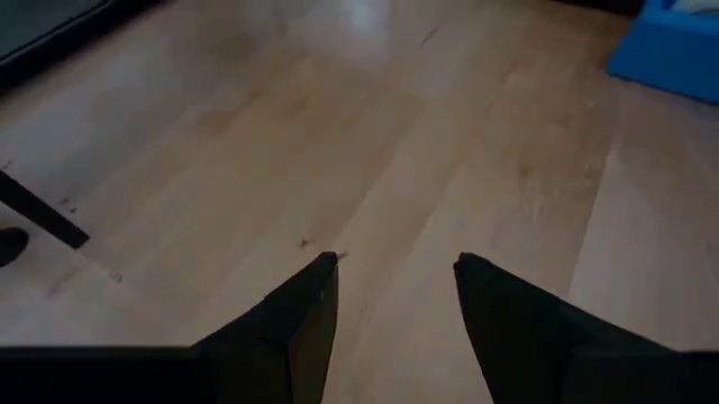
**Question:** please estimate depth for point [645, 201]
**Answer:** 9.1in

**Question:** how far away is point [645, 201] from point [575, 130]
**Answer:** 2.7in

**Question:** What's the depth to point [428, 98]?
**Answer:** 11.7in

